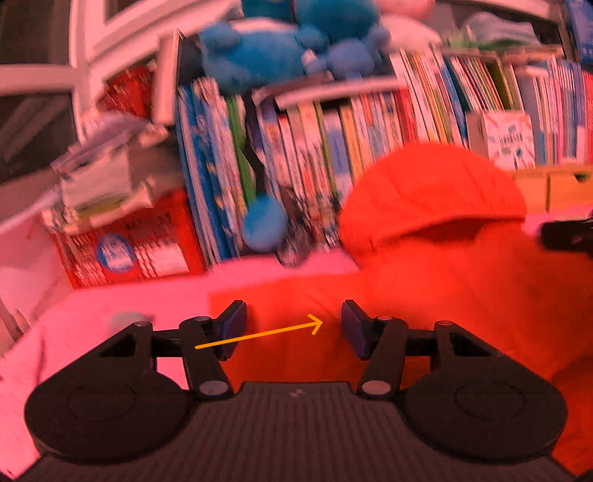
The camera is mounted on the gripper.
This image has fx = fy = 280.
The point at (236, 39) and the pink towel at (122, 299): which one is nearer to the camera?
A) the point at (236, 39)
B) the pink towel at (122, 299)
A
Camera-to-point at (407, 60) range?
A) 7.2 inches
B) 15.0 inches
B
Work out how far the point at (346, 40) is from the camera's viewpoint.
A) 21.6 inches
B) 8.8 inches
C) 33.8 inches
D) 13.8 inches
D
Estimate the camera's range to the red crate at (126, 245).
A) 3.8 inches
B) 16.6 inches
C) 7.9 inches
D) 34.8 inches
B
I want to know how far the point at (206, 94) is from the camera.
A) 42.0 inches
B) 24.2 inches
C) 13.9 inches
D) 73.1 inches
C
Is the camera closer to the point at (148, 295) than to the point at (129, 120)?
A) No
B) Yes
A
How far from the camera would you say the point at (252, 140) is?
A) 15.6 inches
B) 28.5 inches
A
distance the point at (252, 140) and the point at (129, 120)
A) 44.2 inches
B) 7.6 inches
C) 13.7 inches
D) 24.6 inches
B
